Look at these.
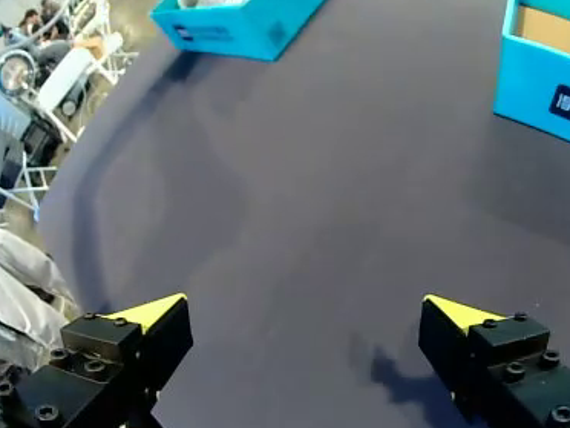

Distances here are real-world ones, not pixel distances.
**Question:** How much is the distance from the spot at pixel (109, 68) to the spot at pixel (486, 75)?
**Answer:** approx. 278.3 centimetres

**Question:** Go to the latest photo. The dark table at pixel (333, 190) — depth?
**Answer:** approx. 42.9 centimetres

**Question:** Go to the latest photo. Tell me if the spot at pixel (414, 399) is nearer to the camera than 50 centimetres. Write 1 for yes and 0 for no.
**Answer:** 1

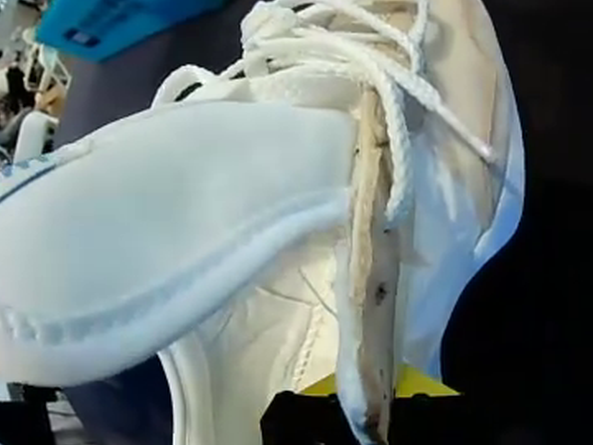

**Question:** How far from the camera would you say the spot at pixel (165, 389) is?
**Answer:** approx. 28.6 centimetres

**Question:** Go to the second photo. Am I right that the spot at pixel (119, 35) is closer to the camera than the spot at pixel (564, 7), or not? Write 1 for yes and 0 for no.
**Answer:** 0

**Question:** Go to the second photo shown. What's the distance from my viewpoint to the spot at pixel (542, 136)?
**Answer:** approx. 12.5 centimetres

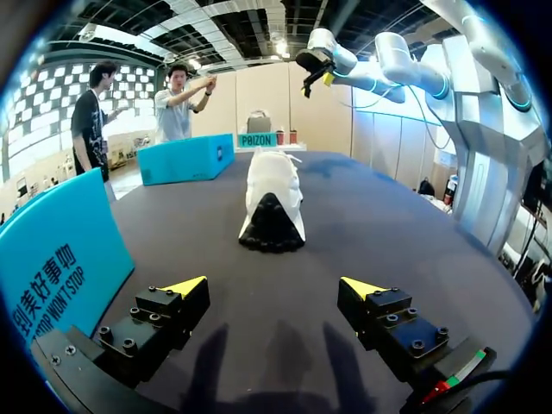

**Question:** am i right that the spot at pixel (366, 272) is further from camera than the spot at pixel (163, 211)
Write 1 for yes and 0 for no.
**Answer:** 0

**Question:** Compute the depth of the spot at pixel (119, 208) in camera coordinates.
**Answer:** approx. 37.6 centimetres

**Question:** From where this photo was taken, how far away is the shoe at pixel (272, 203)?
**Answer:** approx. 20.3 centimetres

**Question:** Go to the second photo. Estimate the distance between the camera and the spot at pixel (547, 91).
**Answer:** approx. 12.4 centimetres

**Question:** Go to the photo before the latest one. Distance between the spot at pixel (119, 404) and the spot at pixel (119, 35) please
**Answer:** approx. 45.5 centimetres

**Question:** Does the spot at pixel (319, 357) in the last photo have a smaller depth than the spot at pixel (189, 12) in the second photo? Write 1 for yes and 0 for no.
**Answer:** 1

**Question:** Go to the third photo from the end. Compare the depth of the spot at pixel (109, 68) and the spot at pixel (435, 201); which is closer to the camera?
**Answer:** the spot at pixel (435, 201)

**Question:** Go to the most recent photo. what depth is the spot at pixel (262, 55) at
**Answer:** approx. 386.4 centimetres

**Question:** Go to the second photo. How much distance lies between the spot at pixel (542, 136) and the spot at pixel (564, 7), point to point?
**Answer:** approx. 8.1 centimetres

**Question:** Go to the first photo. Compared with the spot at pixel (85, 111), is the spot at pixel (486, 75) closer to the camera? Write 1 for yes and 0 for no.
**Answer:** 1

